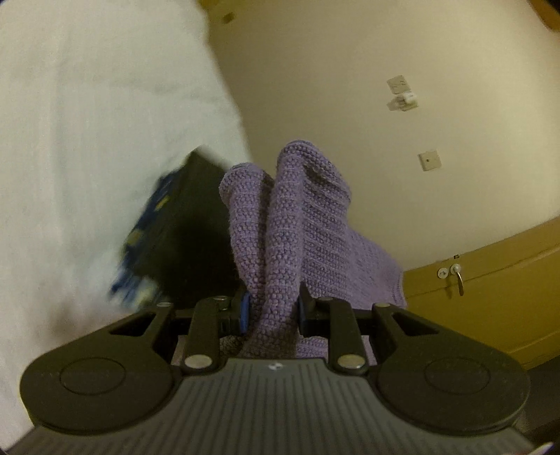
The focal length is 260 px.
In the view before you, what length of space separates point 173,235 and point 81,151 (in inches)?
6.89

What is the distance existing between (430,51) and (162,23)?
113.0 centimetres

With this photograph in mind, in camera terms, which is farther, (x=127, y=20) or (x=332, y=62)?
(x=332, y=62)

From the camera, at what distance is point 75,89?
26.0 centimetres

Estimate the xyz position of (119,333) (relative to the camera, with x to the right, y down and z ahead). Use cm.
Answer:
(-5.0, 3.7, 6.8)

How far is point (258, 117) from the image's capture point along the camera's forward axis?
1353 millimetres

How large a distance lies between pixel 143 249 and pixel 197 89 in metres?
0.39

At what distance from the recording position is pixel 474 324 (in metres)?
0.81

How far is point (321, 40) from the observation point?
1066 millimetres

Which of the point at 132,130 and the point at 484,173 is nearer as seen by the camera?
the point at 132,130

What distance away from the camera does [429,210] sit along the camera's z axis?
1050mm

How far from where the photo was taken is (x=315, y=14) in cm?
102.5

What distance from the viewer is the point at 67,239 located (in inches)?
8.89

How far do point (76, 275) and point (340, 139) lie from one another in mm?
1191

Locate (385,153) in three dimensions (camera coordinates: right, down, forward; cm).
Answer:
(51.7, -30.7, 109.7)

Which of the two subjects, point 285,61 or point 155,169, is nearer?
point 155,169

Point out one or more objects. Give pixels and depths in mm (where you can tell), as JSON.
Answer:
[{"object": "purple knit garment", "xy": [300, 224]}, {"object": "white bed", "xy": [87, 140], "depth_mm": 273}]

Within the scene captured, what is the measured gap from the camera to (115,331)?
0.07m
